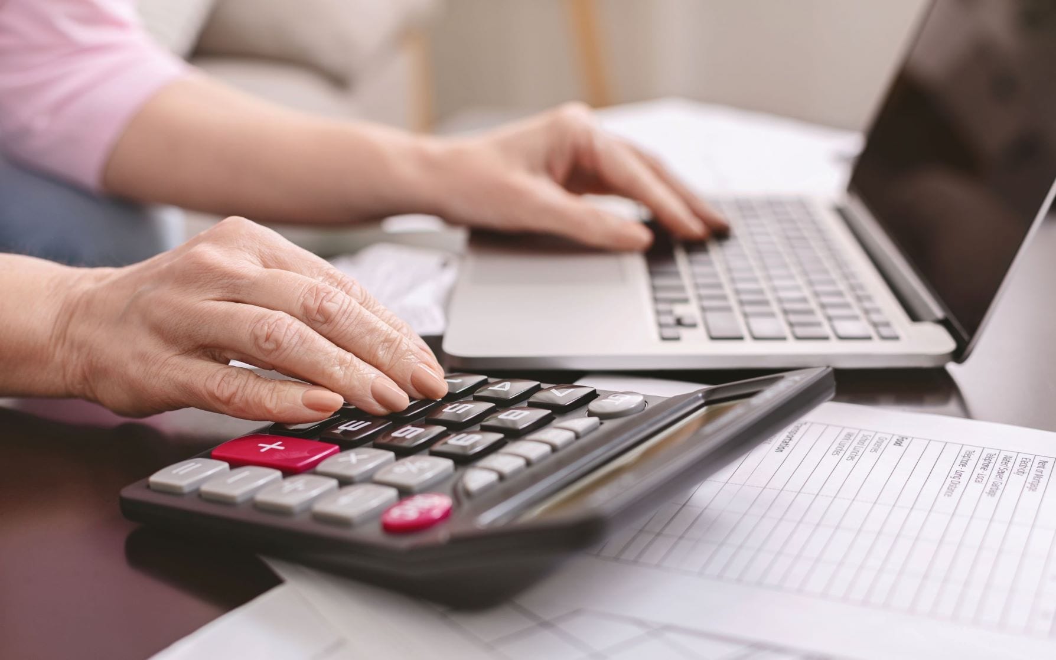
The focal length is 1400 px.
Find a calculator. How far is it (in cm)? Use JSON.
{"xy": [469, 480], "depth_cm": 34.2}
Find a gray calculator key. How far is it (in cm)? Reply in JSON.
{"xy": [354, 504], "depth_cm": 33.8}
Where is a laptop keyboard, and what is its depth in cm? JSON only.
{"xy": [762, 280], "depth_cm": 56.0}
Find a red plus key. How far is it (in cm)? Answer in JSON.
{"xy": [274, 452], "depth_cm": 37.7}
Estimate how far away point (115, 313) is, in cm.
44.5
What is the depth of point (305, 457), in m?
0.37
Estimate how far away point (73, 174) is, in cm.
69.9
